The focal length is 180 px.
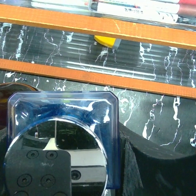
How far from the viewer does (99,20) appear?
212mm

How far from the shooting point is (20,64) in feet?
1.091

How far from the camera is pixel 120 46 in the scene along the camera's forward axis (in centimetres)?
37.4

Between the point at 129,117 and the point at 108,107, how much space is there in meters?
0.277

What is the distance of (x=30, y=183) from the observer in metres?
0.075

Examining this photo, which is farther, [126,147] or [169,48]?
[169,48]

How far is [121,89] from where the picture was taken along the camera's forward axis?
14.68 inches

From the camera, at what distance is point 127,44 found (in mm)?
376

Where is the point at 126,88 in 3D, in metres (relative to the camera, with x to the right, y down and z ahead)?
(0.057, -0.019, 0.374)

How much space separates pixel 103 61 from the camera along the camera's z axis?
1.213ft

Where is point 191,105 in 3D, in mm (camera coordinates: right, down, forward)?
(189, 15, 385)

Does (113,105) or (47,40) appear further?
(47,40)

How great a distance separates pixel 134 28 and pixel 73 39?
18.2 centimetres

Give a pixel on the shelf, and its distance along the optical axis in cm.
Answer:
(100,28), 21.1 cm

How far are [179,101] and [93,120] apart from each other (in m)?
0.328

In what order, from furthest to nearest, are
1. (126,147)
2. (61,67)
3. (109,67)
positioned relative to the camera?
(109,67), (61,67), (126,147)

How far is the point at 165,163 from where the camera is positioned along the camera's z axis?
5.6 cm

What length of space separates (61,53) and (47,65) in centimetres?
3.8
